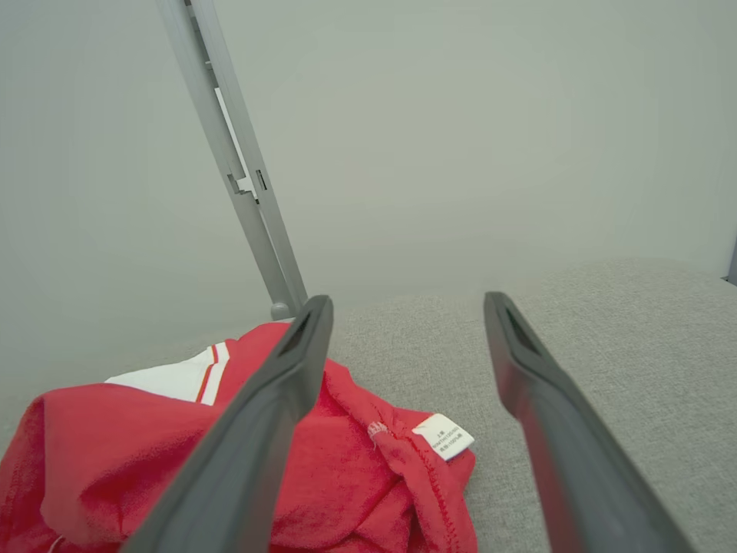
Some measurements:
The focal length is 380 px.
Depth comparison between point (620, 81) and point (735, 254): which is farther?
point (735, 254)

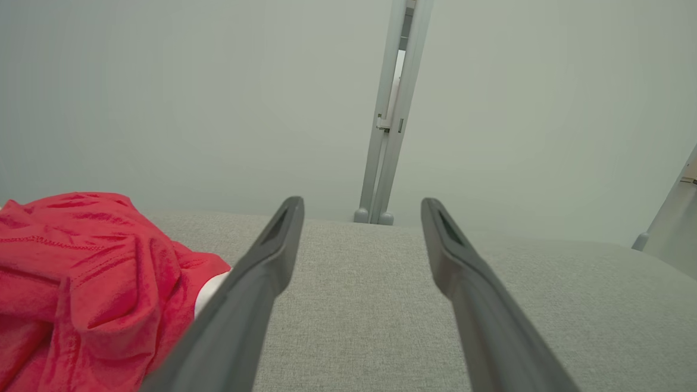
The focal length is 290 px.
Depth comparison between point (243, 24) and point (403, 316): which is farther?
point (243, 24)

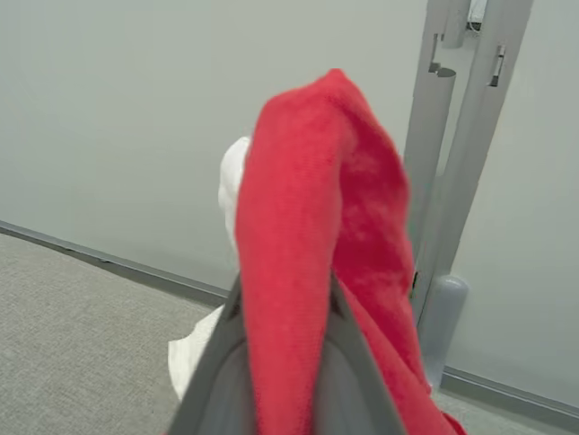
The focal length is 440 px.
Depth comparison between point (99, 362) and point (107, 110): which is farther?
point (107, 110)

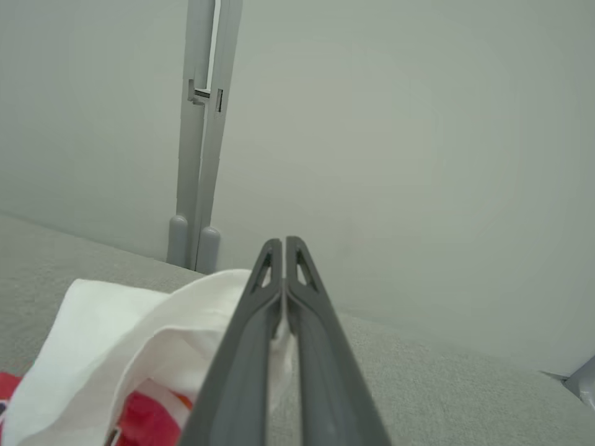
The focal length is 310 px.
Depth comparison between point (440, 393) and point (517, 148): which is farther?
point (517, 148)

